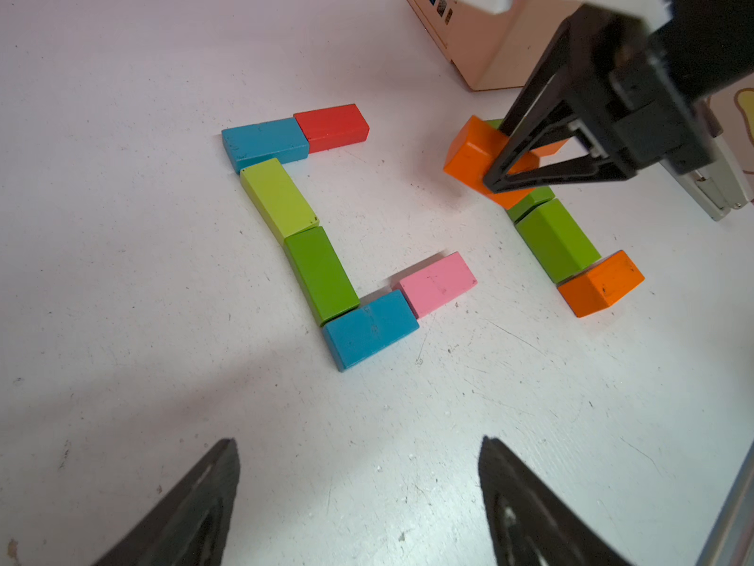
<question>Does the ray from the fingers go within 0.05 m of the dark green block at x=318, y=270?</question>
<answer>yes</answer>
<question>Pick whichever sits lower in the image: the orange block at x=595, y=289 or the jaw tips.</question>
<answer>the jaw tips</answer>
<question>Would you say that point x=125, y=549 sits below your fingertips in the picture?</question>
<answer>yes</answer>
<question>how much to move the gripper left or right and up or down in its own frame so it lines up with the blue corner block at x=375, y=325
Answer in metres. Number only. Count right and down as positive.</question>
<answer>(0.012, 0.031)</answer>
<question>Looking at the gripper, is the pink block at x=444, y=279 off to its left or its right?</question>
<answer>right</answer>
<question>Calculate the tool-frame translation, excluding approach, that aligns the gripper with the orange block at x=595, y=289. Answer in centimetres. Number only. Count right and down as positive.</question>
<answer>(19.3, 3.5)</answer>
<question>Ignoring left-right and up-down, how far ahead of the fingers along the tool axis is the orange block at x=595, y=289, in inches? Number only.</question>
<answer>6.3</answer>
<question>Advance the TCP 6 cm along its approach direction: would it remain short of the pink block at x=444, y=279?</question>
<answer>yes</answer>
